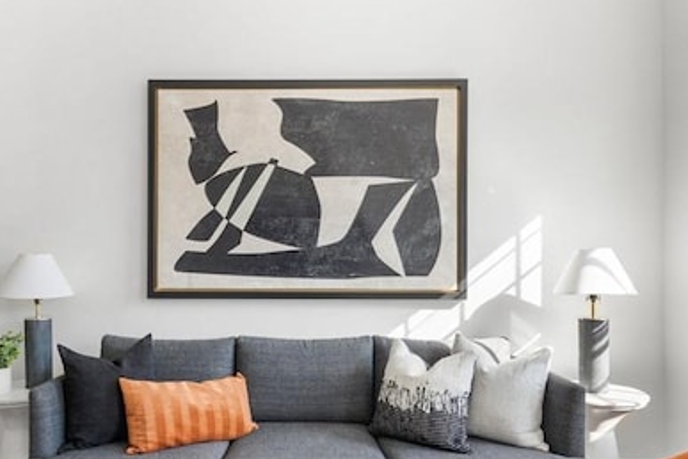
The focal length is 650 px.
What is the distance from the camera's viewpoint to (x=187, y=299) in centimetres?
345

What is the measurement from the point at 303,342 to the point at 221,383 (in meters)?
0.49

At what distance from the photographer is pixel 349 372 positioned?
121 inches

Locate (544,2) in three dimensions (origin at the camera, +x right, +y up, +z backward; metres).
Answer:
(1.07, 1.20, -3.69)

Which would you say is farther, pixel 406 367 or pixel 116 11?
pixel 116 11

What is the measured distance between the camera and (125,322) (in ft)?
11.2

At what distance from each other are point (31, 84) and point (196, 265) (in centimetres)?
134

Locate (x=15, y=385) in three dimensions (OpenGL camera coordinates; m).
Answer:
(-1.72, -0.81, -3.21)

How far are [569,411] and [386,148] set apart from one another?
1627mm

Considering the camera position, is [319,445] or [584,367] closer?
[319,445]

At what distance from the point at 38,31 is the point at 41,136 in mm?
573

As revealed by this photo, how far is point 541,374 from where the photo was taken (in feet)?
9.08

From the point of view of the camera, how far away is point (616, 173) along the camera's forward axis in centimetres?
364

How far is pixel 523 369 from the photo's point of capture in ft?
9.09

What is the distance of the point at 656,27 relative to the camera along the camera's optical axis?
3709 mm

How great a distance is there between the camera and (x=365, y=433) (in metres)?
2.85

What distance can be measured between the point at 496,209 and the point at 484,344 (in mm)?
831

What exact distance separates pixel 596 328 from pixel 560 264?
55 centimetres

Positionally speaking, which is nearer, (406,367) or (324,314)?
(406,367)

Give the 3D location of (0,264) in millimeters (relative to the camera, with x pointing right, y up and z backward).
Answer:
(-1881, -189, -3427)

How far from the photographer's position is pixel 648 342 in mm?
3585
